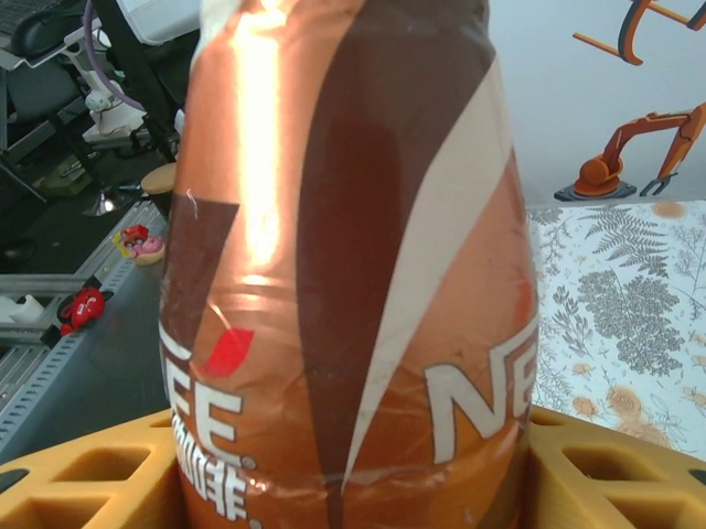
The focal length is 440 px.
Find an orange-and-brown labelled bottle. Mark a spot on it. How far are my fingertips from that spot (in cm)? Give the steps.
Where the fingertips would meet: at (356, 421), depth ~ 9.4 cm
Orange-and-brown labelled bottle: at (349, 316), depth ~ 5.4 cm
Forward = object depth - fingertip depth = 5.4 - 9.4 = -4.0 cm
Right of the fingertips ~ -0.1 cm
Down from the fingertips ~ -2.7 cm
Total distance = sqrt(forward**2 + right**2 + down**2) = sqrt((-4.0)**2 + (-0.1)**2 + (-2.7)**2) = 4.8 cm
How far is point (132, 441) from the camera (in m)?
0.072
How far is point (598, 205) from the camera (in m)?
0.651
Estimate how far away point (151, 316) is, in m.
0.672
